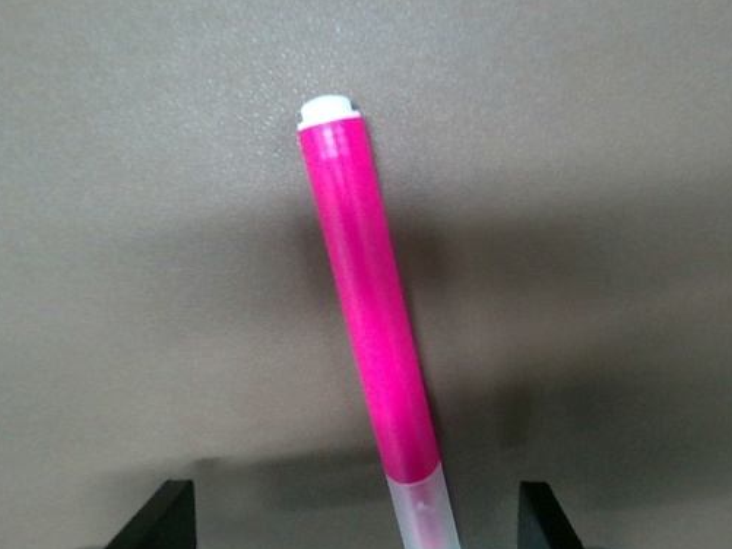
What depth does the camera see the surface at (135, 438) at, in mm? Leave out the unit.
156
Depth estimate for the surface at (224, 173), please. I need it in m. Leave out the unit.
0.140
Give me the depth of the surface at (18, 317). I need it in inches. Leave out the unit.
5.9
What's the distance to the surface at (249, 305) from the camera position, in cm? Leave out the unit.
14.7
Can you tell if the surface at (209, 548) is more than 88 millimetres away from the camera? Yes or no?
Yes
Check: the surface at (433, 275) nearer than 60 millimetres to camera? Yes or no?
No
